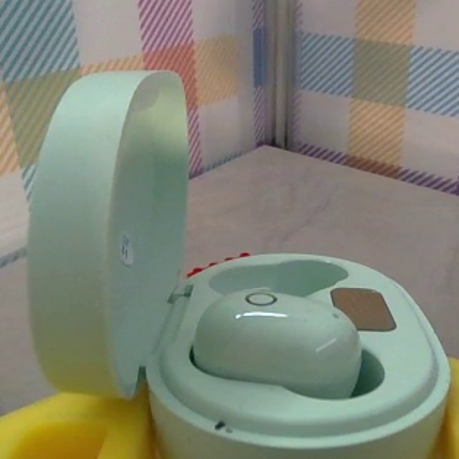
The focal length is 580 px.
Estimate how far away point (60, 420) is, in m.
0.07
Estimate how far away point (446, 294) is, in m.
0.52
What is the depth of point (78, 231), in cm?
5.3
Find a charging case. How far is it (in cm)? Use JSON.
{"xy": [259, 453], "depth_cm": 5.8}
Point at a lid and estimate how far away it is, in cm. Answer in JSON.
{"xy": [105, 244], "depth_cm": 5.4}
